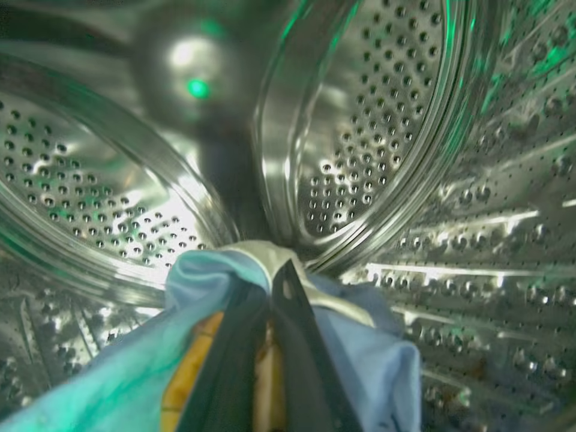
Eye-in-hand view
What's farther from the viewpoint: the perforated steel drum near (74, 180) or pixel (22, 78)? Return JSON. Answer: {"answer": "perforated steel drum near (74, 180)"}
How far back from the lens is pixel (331, 153) (centimetres)? Return JSON. Answer: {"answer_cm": 33}
Find the distance between pixel (492, 198) and the camera. I need it in centimetres. Return JSON. Answer: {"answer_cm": 25}
Tell me the distance between pixel (331, 153) and the perforated steel drum near (74, 180). I need it in centimetres. Return JSON. Answer: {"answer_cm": 27}
For this image, determine the depth of pixel (81, 219). I need it in centimetres. Return JSON. Answer: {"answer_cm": 31}
camera to pixel (26, 165) longer than camera to pixel (222, 29)? Return JSON. Answer: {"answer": true}
